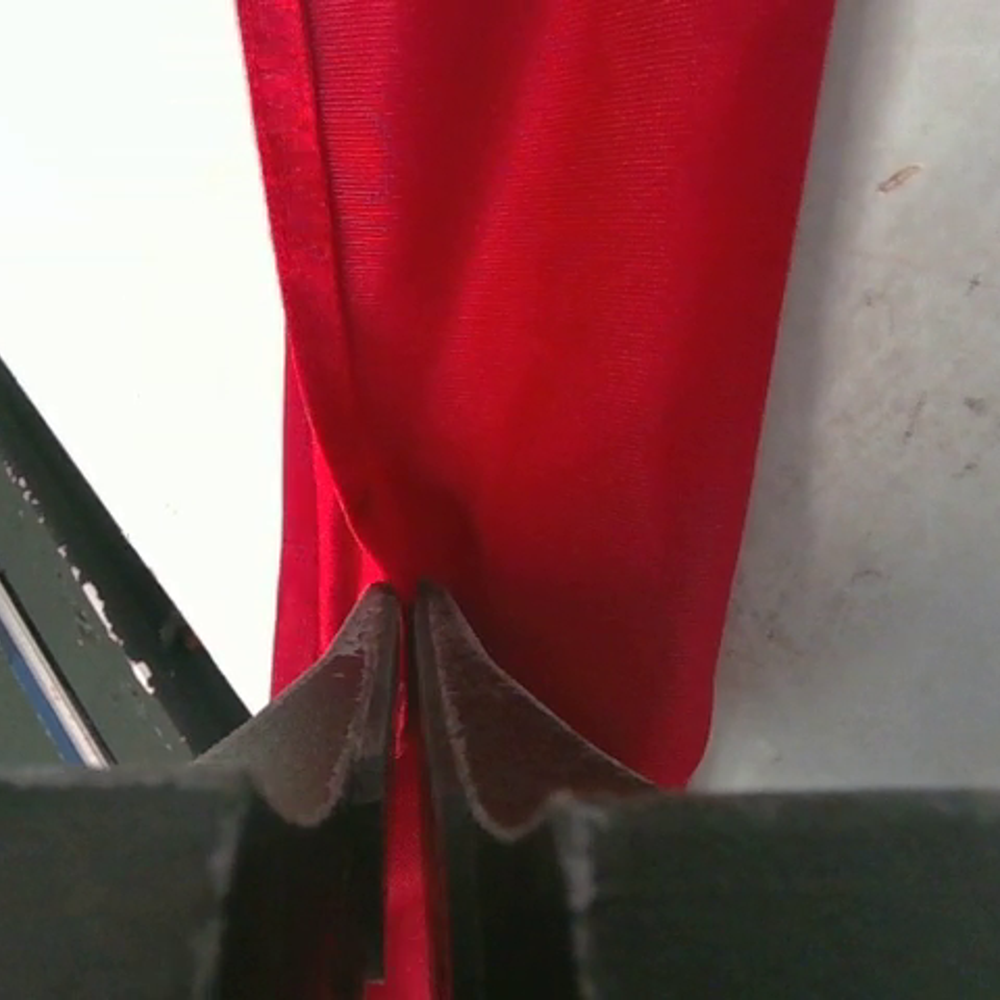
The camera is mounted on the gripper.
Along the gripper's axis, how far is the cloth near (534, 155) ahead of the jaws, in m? 0.029
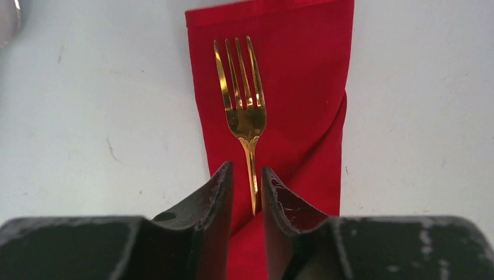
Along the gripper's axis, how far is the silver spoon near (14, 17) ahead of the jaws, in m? 0.092
